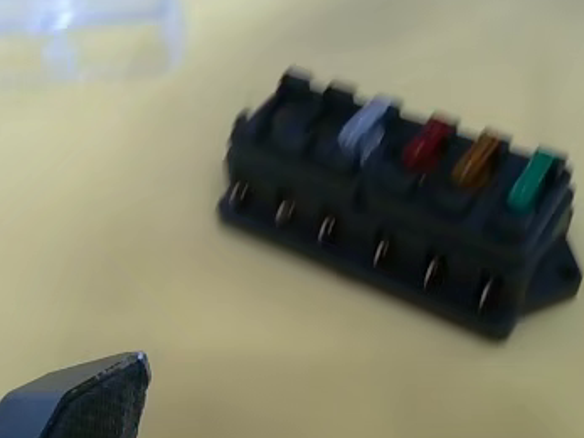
### Which edge of the image, left or right, should be trimmed inward to remove the red fuse at 423,152 while keeping the green fuse at 524,194?
left

### Which way in the image should the green fuse at 524,194 be dragged so it ends up nearer the red fuse at 423,152, left or right?
left

